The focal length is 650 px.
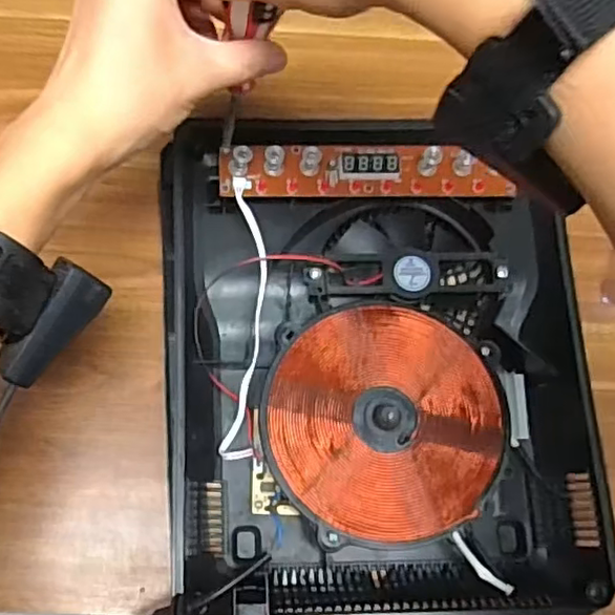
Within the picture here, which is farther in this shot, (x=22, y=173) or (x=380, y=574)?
(x=380, y=574)

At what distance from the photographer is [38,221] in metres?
0.289

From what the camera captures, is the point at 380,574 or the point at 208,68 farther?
the point at 380,574

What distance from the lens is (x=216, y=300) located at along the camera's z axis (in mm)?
462

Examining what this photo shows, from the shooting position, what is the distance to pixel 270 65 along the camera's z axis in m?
0.360

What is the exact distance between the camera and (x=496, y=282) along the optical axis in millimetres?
477

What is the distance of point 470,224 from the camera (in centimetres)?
49.0

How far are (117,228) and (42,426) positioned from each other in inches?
6.24

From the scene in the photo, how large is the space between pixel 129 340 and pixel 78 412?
64mm

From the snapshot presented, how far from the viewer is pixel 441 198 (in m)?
0.490

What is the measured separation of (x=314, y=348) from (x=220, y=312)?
78mm

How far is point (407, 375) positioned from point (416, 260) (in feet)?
0.282

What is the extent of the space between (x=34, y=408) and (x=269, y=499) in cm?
17.9

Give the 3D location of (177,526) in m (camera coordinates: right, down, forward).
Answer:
(-0.079, 0.134, 0.380)

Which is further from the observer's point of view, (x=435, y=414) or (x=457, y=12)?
(x=435, y=414)

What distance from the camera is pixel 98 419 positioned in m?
0.444

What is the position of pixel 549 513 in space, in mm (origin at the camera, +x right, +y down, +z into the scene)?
(165, 142, 456)

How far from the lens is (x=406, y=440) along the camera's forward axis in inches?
16.59

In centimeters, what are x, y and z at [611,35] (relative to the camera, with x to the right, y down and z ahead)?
(8.3, -7.5, 20.1)

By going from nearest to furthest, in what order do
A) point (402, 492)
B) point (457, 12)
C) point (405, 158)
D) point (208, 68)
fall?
point (457, 12) < point (208, 68) < point (402, 492) < point (405, 158)

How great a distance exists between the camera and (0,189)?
279 millimetres

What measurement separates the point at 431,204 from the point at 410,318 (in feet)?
0.329

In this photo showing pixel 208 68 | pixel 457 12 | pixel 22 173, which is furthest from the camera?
pixel 208 68
